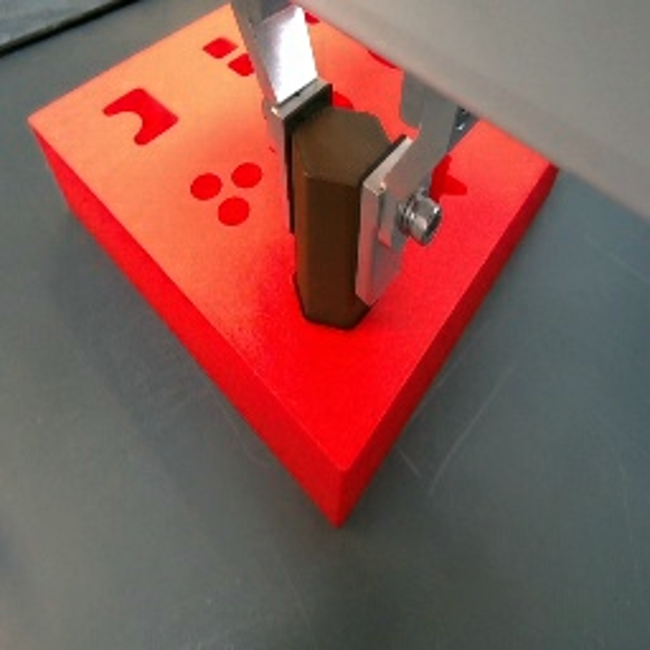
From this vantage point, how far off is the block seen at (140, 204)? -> The picture puts the block seen at (140, 204) at a depth of 18.6 cm.
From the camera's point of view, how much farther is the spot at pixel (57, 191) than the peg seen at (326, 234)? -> Behind the peg seen at (326, 234), at a greater camera distance, sits the spot at pixel (57, 191), by 13.5 cm.
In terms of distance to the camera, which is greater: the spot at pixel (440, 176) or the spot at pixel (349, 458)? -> Looking at the spot at pixel (440, 176) and the spot at pixel (349, 458), the one further back is the spot at pixel (440, 176).
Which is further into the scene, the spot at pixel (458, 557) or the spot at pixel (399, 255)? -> In this photo, of the spot at pixel (458, 557) and the spot at pixel (399, 255), the more distant one is the spot at pixel (458, 557).
